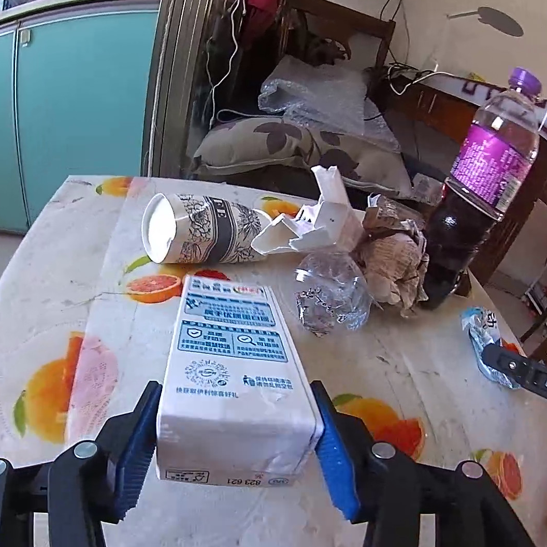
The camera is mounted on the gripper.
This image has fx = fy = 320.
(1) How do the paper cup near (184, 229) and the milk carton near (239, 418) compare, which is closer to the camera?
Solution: the milk carton
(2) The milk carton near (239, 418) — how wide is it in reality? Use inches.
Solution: about 1.9 in
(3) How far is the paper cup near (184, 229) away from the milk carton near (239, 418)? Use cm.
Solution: about 15.2 cm
